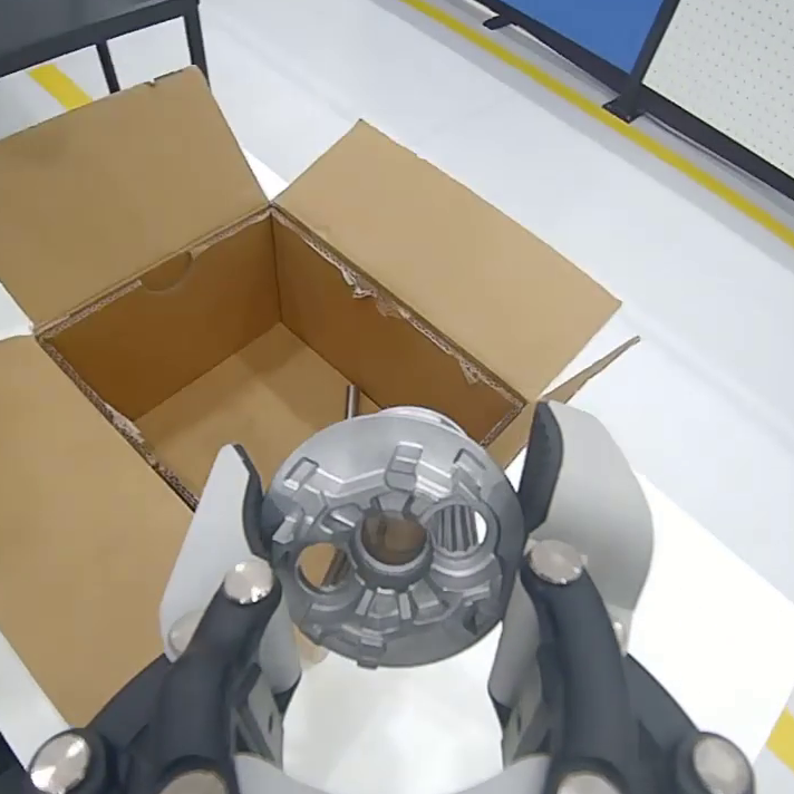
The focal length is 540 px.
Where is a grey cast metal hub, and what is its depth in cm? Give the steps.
Pixel: (418, 513)
Endpoints: (364, 416), (429, 662)
Apparent size = √((429 − 364)² + (662 − 416)²) = 254 px
Actual size ≈ 5.1 cm
Depth = focal length × actual size / apparent size = 540 × 5.1 / 254 = 10.8 cm
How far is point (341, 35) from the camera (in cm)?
208.5
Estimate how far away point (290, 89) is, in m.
1.855
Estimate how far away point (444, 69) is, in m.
2.073
